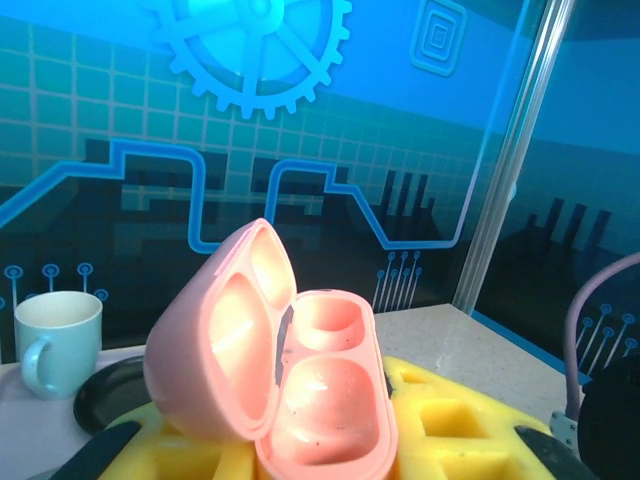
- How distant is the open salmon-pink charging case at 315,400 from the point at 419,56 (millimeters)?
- 711 mm
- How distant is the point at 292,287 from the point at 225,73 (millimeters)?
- 491 mm
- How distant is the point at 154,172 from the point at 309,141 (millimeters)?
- 235 mm
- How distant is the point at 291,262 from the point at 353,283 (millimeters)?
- 155 mm
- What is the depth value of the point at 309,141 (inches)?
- 24.1 in
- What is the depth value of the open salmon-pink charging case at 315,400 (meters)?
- 0.068 m
